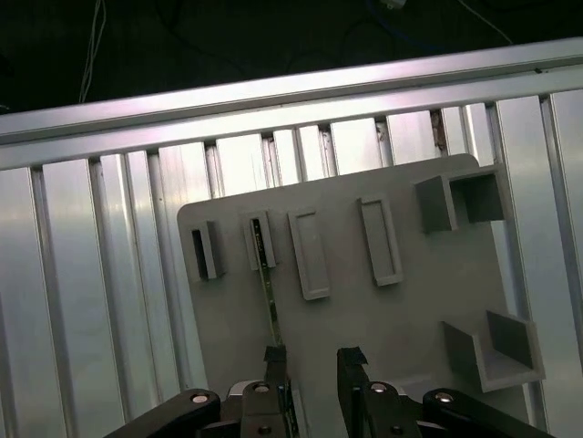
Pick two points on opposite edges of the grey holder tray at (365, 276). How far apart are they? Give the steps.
True size ≈ 20.6 cm
Edge pixels: (201, 339), (501, 285)
Size in the image = sqrt((501 - 201)^2 + (339 - 285)^2) = 305 px
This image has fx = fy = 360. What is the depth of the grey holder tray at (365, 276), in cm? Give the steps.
Depth = focal length * true size / size in the image = 360 * 20.6 / 305 = 24.3 cm
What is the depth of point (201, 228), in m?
0.218
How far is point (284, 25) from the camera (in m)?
1.069
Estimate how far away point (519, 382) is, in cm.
20.3
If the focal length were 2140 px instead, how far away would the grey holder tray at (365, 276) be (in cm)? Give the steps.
Depth = focal length * true size / size in the image = 2140 * 20.6 / 305 = 144.5 cm
